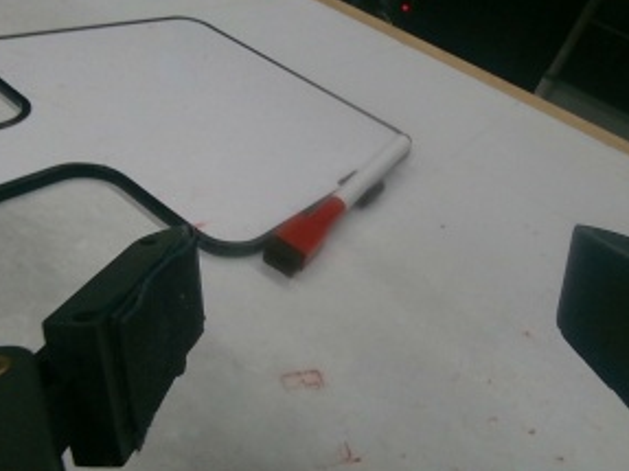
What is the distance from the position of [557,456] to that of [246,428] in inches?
4.11

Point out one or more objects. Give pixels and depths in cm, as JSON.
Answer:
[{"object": "marker", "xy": [340, 207], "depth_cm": 21.6}]

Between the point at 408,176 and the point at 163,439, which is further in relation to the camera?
the point at 408,176

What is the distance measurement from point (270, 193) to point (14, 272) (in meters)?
0.10

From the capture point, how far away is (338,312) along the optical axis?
0.18m

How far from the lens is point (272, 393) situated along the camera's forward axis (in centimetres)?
15.1

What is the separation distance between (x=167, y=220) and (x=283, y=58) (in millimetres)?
203

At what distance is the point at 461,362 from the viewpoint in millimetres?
176

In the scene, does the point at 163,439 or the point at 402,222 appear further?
the point at 402,222

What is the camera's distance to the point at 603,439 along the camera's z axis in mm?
163

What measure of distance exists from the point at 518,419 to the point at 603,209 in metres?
0.19

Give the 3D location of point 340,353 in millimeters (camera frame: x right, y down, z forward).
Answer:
(10, 42, 168)

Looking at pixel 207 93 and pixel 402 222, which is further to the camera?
pixel 207 93

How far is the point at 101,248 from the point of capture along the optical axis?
0.592 feet

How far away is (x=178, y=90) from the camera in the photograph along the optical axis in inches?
10.76

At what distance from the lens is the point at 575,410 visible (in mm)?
170

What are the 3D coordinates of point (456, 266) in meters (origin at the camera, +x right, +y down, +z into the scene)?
(0.067, 0.014, 0.218)

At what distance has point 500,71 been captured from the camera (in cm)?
165.0
